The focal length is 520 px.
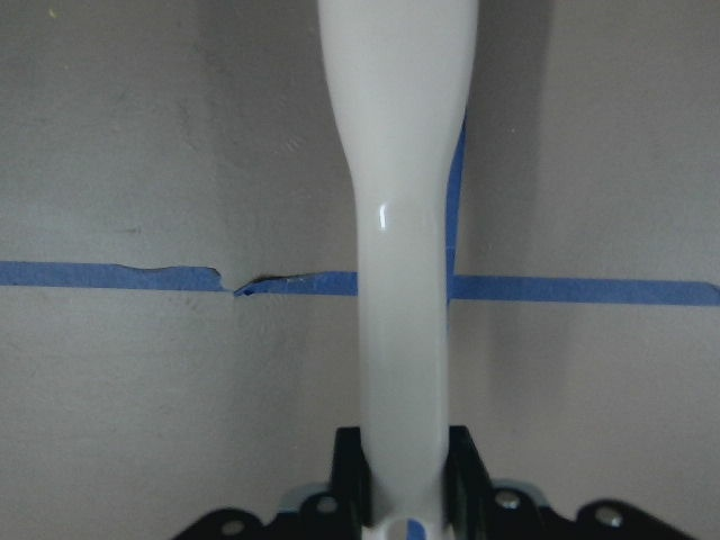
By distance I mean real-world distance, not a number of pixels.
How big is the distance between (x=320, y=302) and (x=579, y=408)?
0.12 metres

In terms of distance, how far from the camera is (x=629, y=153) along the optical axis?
18.3 cm

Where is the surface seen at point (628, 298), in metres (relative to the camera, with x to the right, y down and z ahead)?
(0.103, 0.010, 0.201)

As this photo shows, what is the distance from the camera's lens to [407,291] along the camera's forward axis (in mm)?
127

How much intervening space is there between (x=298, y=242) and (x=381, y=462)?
0.09m

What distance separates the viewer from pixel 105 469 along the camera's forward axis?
23.2cm

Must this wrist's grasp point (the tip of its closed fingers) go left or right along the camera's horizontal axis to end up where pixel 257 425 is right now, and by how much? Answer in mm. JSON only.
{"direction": "left", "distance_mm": 57}

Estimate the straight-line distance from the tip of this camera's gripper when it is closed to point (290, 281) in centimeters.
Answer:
7.8

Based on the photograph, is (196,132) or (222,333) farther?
(222,333)

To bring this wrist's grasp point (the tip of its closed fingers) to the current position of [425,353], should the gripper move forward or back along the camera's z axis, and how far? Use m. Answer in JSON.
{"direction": "back", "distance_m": 0.032}

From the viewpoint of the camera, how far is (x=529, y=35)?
0.558 ft

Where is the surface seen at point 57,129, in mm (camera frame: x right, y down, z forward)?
(-106, -50, 182)

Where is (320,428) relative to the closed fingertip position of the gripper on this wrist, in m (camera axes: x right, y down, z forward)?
(-0.030, 0.009, 0.063)

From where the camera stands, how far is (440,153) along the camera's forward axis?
4.91 inches

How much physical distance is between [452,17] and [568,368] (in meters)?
0.15

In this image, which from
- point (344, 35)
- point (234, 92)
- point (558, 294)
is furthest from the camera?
point (558, 294)

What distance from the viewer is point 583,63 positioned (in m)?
0.17

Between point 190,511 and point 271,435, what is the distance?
2.28 inches

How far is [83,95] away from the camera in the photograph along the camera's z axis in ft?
0.58

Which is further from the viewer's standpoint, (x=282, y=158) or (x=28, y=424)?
(x=28, y=424)

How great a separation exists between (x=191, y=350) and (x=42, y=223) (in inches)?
2.87

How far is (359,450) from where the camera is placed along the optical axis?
14.3 centimetres

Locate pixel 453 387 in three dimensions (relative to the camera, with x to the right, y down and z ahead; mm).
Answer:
(38, 48, 216)

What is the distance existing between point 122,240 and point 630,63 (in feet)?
0.62

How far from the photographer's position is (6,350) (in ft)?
0.70

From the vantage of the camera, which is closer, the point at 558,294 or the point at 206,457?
the point at 558,294

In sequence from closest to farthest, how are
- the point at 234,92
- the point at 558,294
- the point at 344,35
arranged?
1. the point at 344,35
2. the point at 234,92
3. the point at 558,294
